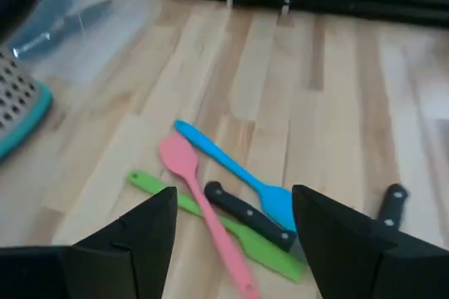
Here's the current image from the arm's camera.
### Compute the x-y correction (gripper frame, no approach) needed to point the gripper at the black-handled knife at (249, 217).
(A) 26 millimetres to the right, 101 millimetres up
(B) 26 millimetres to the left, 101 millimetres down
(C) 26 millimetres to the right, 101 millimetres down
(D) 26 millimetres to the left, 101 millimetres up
C

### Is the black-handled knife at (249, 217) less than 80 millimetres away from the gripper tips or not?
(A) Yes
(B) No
B

